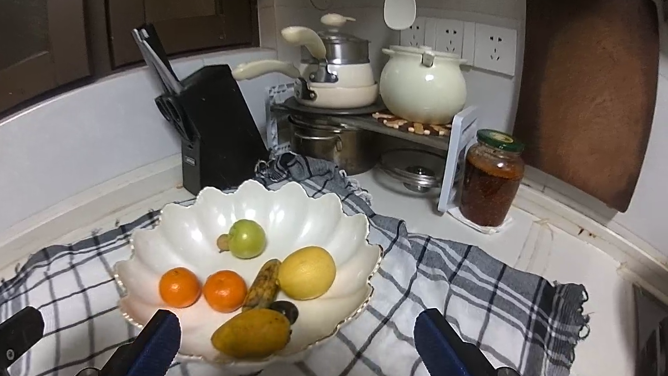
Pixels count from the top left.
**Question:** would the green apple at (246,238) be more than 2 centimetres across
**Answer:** yep

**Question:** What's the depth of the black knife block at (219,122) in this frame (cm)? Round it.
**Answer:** 49 centimetres

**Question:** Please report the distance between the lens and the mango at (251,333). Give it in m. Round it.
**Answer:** 0.22 metres

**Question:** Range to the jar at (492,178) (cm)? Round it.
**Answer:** 39 centimetres

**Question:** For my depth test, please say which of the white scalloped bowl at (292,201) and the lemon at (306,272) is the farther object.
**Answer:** the white scalloped bowl

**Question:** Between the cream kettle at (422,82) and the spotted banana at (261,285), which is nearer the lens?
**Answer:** the spotted banana

